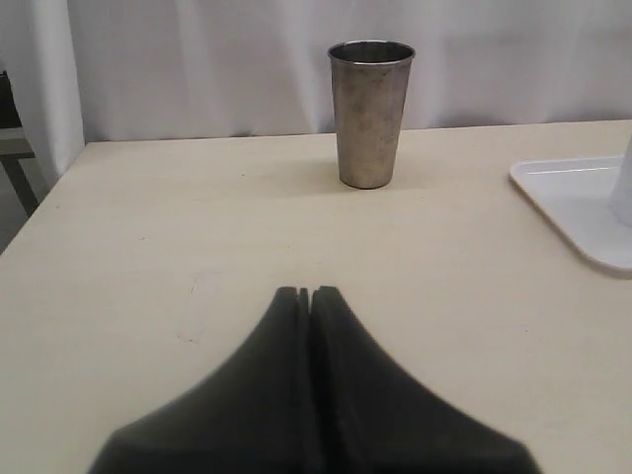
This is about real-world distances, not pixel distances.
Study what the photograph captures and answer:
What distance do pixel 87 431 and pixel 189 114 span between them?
443 millimetres

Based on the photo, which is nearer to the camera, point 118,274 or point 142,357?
point 142,357

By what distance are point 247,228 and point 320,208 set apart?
3.19 inches

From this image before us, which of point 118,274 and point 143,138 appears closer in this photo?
point 118,274

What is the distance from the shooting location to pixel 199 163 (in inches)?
23.97

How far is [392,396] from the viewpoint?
2.84 inches

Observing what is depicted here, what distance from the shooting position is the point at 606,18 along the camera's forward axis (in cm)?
63.5

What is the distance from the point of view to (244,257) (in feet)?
1.447

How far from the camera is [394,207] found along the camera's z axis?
1.668 ft

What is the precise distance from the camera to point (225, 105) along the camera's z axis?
0.649 metres

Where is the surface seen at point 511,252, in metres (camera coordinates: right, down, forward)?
(0.177, 0.033, 0.438)

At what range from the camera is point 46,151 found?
0.603 metres

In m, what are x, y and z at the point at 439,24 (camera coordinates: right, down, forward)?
(0.160, -0.243, 0.623)

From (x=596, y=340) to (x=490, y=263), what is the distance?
0.334ft

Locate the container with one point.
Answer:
(624, 189)

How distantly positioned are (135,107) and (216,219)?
24.6 cm

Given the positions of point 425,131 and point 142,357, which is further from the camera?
point 425,131

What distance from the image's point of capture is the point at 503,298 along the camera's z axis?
1.271 ft
